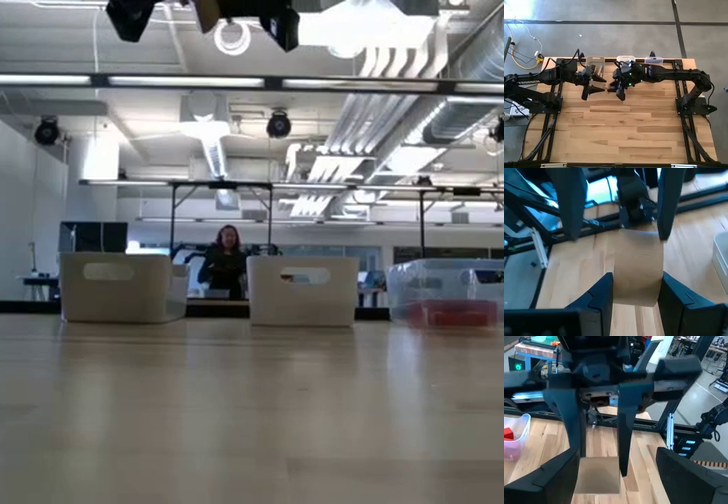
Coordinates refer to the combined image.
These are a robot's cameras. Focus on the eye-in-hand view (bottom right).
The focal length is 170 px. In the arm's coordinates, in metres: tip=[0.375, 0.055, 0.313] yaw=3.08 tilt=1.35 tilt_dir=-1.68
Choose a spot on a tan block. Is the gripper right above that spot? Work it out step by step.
Tan block: pixel (596, 478)
Spot straight below the gripper: (615, 472)
Gap right in the image: about -0.013 m
Gap up in the image: about -0.005 m
Image right, in the arm's axes = (cos(yaw), sin(yaw)) = (cos(3.08), sin(3.08)) = (-0.998, 0.062)
Image up, in the arm's axes = (-sin(yaw), cos(yaw)) = (-0.062, -0.998)
Move = gap right * image right + gap up * image up = -0.013 * (-0.998, 0.062) + (-0.005) * (-0.062, -0.998) = (0.013, 0.004) m
Goal = tip + move = (0.375, 0.055) + (0.013, 0.004) = (0.388, 0.059) m
Distance to move = sqrt(0.013^2 + 0.004^2) = 0.014 m
Lined up (within 0.02 m)? 0.014 < 0.02, so yes
